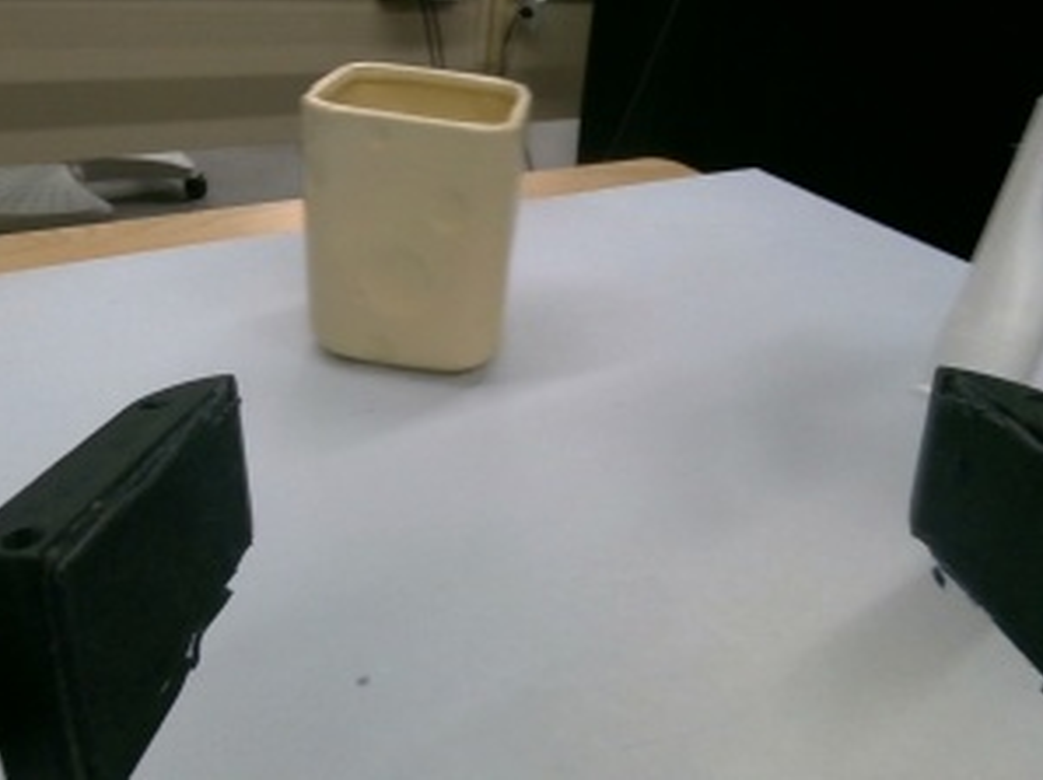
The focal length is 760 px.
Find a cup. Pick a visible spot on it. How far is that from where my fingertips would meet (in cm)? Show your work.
Where the fingertips would meet: pixel (570, 403), depth ~ 11.2 cm
Cup: pixel (411, 127), depth ~ 26.4 cm
Ahead = object depth - fingertip depth = 26.4 - 11.2 = 15.2 cm
Right of the fingertips ~ -4.1 cm
Down from the fingertips ~ -8.7 cm
Distance = sqrt(ahead**2 + right**2 + down**2) = sqrt(15.2**2 + (-4.1)**2 + (-8.7)**2) = 18.0 cm
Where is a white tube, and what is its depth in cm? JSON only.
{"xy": [1034, 246], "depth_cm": 19.2}
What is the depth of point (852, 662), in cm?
22.3
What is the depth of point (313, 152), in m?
0.277
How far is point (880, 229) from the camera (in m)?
0.545
